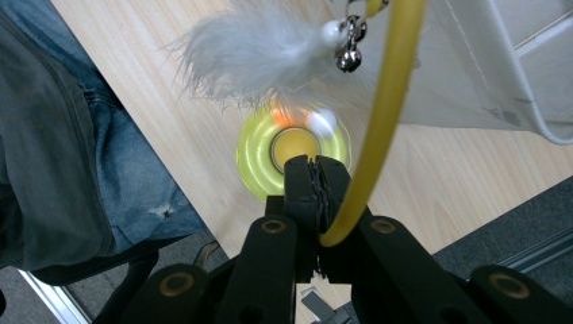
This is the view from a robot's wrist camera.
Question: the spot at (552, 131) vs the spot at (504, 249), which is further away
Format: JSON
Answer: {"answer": "spot at (504, 249)"}

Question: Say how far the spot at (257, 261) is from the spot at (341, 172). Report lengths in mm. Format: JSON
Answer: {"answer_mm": 52}

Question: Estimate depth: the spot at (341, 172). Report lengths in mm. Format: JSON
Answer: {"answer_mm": 104}

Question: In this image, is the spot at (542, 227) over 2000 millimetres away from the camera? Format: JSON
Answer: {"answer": false}

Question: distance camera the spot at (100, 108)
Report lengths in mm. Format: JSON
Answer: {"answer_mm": 378}

